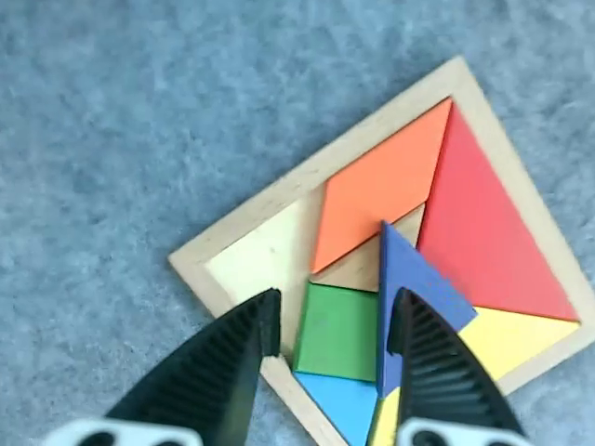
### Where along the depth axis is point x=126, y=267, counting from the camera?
0.152 meters.

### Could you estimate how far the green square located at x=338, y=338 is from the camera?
0.152 meters.

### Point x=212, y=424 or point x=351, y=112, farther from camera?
Point x=351, y=112.

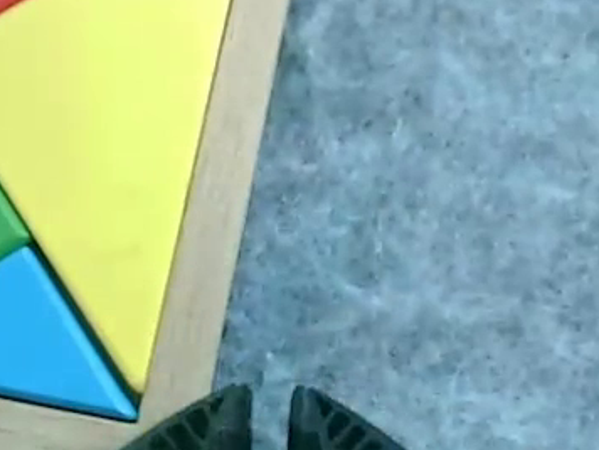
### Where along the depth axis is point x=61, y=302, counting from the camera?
0.124 meters.

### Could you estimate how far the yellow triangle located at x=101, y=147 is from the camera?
0.129 meters.

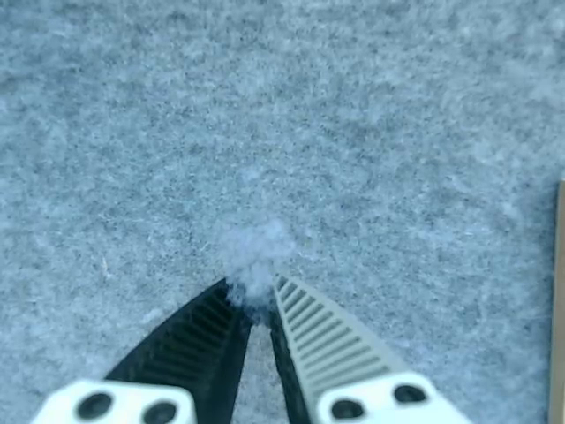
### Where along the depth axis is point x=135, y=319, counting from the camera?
0.142 meters.

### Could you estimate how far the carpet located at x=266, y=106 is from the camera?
0.124 meters.

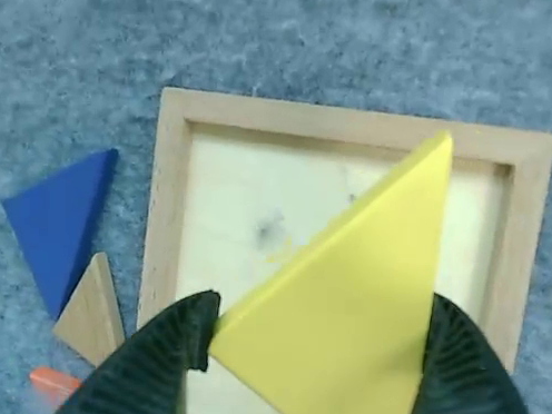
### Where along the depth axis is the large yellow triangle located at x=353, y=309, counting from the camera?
0.104 meters.

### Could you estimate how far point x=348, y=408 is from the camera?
0.113 meters.

